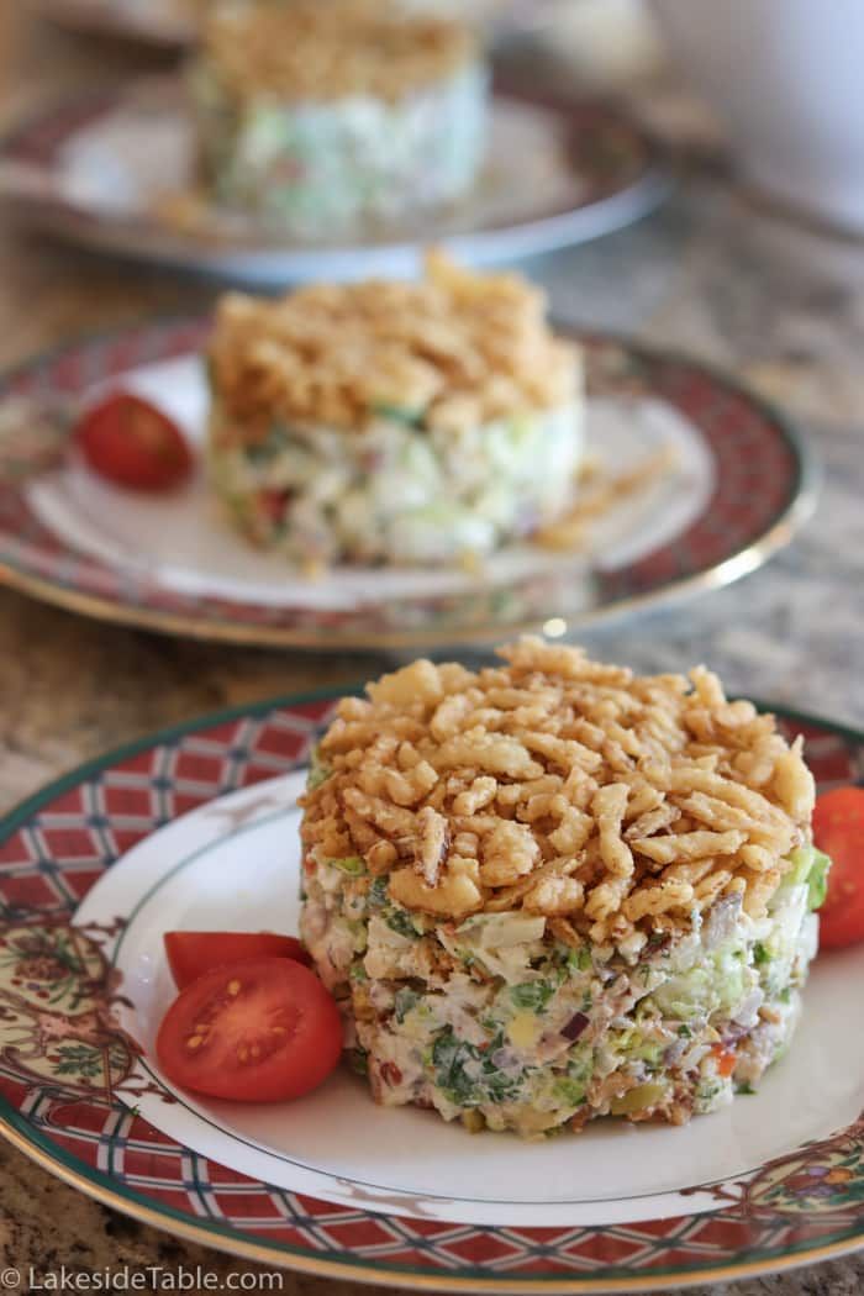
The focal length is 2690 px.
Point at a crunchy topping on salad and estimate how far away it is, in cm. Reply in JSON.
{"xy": [562, 791], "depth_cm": 45.2}
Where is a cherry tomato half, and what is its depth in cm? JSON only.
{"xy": [252, 1032], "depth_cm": 45.2}
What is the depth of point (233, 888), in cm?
50.5
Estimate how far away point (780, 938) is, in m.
0.46
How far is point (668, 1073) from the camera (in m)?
0.45
